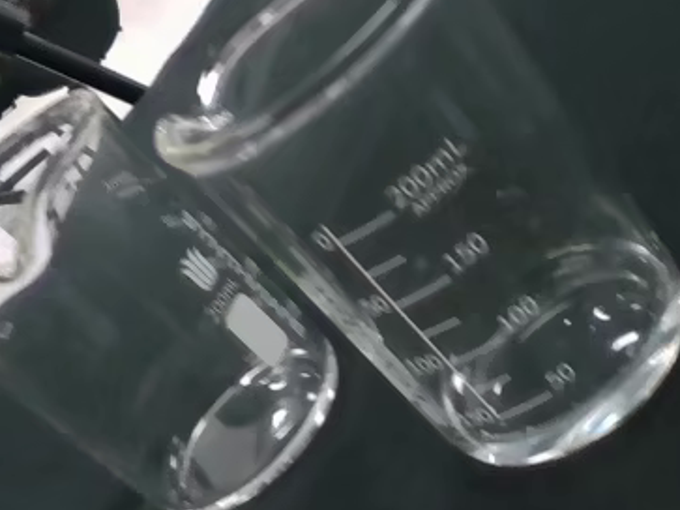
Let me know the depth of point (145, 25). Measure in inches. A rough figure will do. Around 150 inches
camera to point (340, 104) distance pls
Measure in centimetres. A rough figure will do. Around 19 centimetres
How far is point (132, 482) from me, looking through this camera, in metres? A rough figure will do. Around 0.31 metres
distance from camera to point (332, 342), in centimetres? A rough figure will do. Around 33 centimetres
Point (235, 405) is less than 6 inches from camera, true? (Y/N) N
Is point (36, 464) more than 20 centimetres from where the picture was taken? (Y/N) Y
